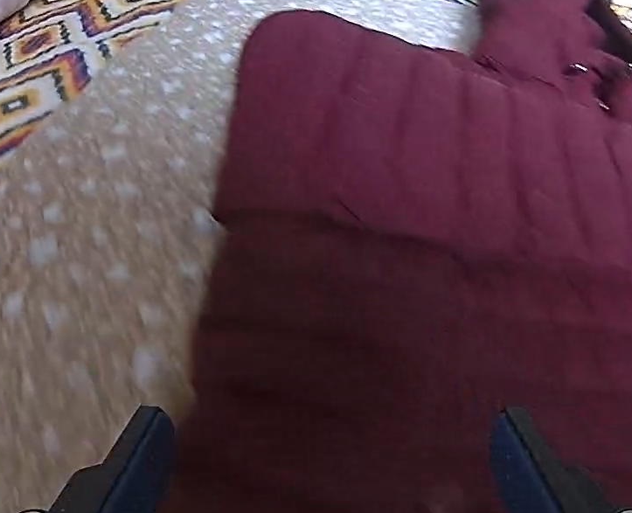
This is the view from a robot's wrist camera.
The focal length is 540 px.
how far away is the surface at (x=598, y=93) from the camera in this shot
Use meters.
0.390
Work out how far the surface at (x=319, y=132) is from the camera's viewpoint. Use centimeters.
27.3
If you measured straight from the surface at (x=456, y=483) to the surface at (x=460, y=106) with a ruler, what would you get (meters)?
0.217
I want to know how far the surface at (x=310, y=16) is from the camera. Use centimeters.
33.4
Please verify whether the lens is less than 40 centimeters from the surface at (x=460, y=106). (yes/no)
Yes.
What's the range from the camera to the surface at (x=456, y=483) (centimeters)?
18.0
